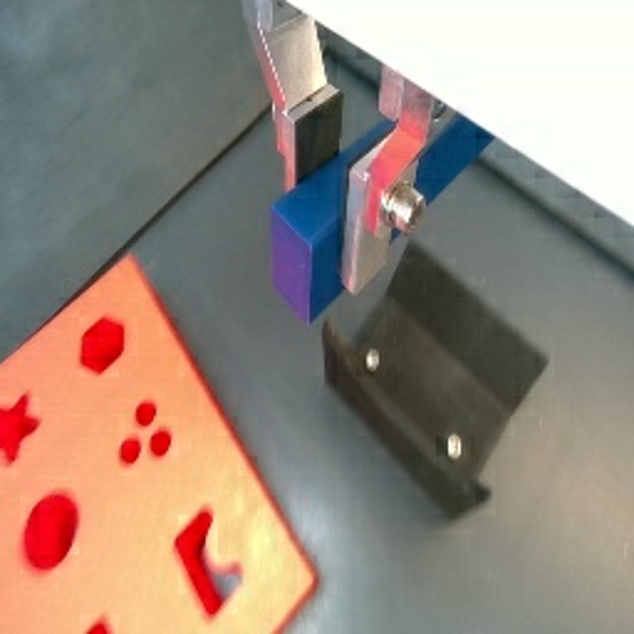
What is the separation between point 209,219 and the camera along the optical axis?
380mm

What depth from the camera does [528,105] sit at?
0.064m

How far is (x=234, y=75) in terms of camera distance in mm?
397

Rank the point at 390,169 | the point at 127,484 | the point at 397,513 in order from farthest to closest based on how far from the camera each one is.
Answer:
the point at 397,513
the point at 127,484
the point at 390,169

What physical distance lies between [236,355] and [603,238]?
322mm

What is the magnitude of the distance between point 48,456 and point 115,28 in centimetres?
27.6

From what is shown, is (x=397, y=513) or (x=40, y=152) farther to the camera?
(x=40, y=152)

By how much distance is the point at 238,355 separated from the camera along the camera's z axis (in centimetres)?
32.7

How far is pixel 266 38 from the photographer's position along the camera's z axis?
0.385ft

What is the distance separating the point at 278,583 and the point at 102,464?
0.421 feet

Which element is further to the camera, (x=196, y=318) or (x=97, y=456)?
(x=196, y=318)

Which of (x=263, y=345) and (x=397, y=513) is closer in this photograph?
(x=397, y=513)

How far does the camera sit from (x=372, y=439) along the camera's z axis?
29.5cm

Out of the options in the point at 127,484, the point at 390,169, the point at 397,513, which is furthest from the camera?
the point at 397,513

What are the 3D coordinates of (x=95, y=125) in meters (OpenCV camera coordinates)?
(-0.191, -0.130, 0.343)

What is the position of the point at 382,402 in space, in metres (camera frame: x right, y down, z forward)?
(0.046, 0.039, 0.245)

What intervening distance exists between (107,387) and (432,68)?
26.6 cm

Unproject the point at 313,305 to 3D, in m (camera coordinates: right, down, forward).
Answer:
(0.001, -0.004, 0.135)

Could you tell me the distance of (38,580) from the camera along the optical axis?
0.754 ft

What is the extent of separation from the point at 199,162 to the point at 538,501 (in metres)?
0.369

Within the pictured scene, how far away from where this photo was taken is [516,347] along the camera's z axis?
27.7cm

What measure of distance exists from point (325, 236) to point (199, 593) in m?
0.184

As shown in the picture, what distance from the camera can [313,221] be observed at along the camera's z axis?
12.7 centimetres
